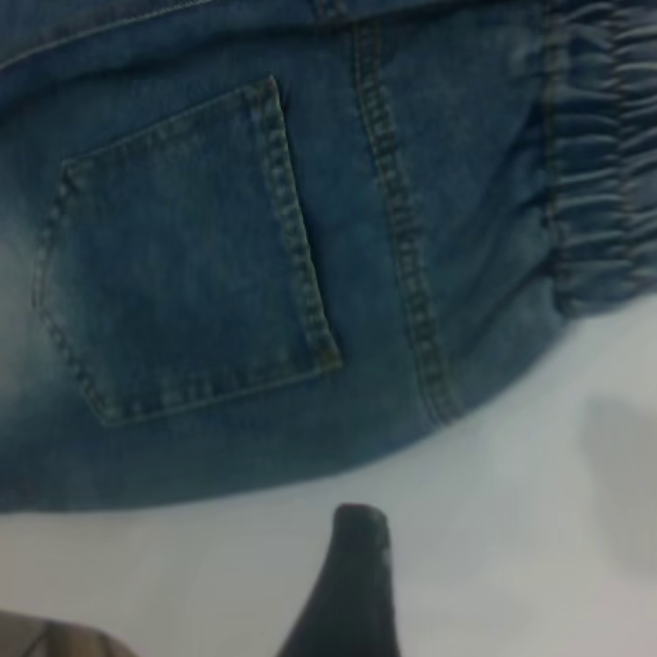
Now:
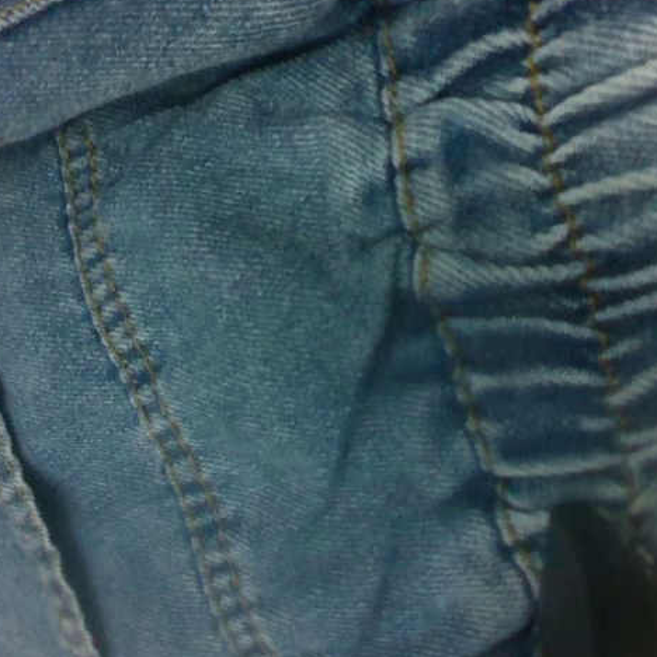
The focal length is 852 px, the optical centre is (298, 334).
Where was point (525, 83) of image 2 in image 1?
[609, 22]
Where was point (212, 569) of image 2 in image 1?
[402, 252]
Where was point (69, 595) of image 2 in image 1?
[311, 270]
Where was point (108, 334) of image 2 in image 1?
[372, 126]
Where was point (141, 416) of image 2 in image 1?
[380, 171]
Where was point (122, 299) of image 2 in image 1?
[386, 108]
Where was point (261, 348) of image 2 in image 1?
[458, 134]
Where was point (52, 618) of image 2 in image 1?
[294, 285]
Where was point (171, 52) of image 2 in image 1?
out of view
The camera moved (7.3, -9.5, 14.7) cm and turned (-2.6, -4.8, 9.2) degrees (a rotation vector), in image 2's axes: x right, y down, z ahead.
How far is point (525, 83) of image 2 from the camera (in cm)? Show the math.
Same point in image 1: (609, 22)
Lens distortion: small
Without the rotation = (609, 22) rotated by (2.6, 4.8, -9.2) degrees = (639, -88)
Disparity in y = -88 - 83 = -171 px
Pixels from centre = -88 - 334 = -422 px
Depth = (focal length × move down - pixels from centre × move ahead) / disparity = (852 × (-9.5) - (-422) × 14.7) / (-171) = (-8094 - (-6203.4)) / (-171) = -1890.6 / (-171) = 11.1 cm
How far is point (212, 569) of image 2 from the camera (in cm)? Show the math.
Same point in image 1: (402, 252)
Lens distortion: small
Without the rotation = (402, 252) rotated by (2.6, 4.8, -9.2) degrees = (458, 190)
Disparity in y = 190 - 569 = -379 px
Pixels from centre = 190 - 334 = -144 px
Depth = (focal length × move down - pixels from centre × move ahead) / disparity = (852 × (-9.5) - (-144) × 14.7) / (-379) = (-8094 - (-2116.8)) / (-379) = -5977.2 / (-379) = 15.8 cm
